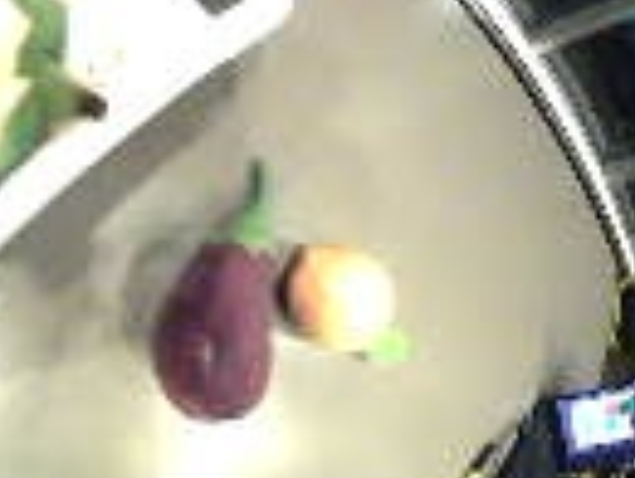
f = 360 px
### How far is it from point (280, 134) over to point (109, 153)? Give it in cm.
16.7

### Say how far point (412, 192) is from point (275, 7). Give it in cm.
30.9

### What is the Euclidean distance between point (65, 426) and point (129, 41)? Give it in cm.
30.6

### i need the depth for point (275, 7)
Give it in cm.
21.3

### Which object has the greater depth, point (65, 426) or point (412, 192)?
point (412, 192)

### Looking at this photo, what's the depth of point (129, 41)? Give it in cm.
21.7

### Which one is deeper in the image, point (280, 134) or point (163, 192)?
point (280, 134)

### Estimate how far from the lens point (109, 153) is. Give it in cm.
26.1

